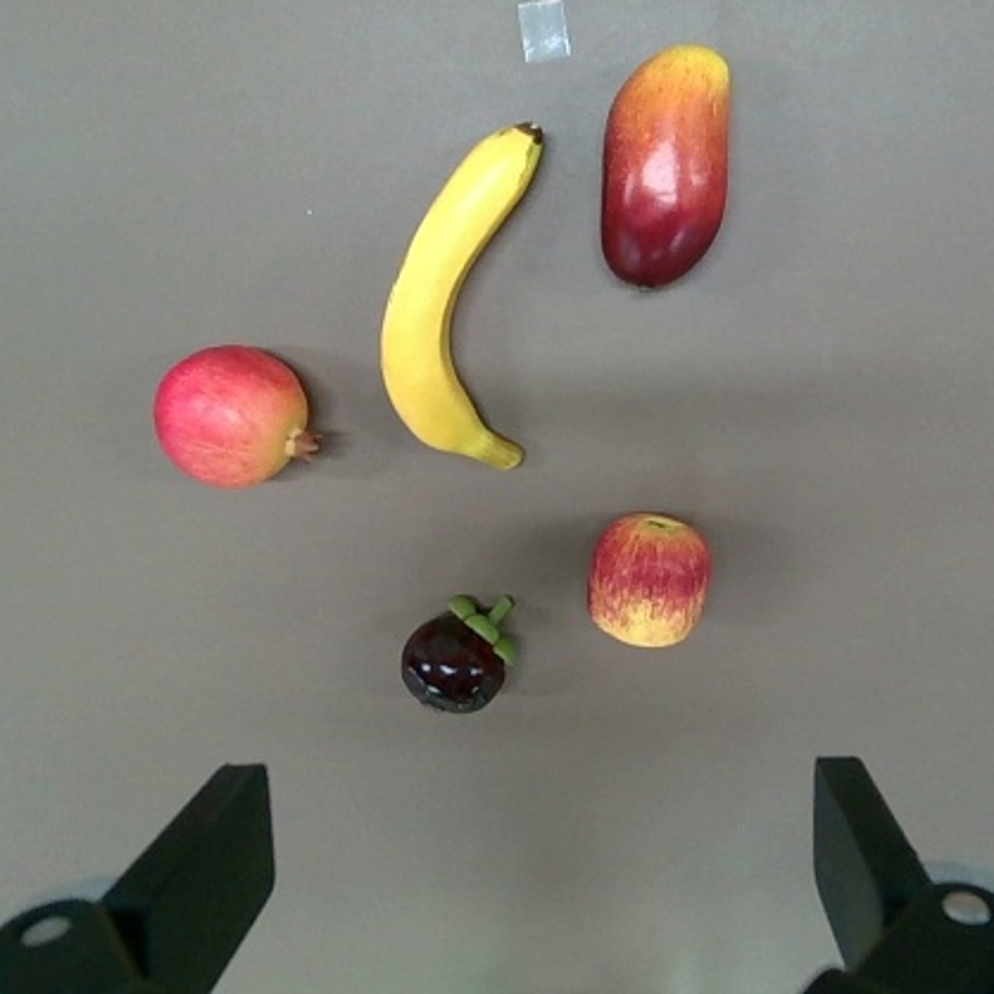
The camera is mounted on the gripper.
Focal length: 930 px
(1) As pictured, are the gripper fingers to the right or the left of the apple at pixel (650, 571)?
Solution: left
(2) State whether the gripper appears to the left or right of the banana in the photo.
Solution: right
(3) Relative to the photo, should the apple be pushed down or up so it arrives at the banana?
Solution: up
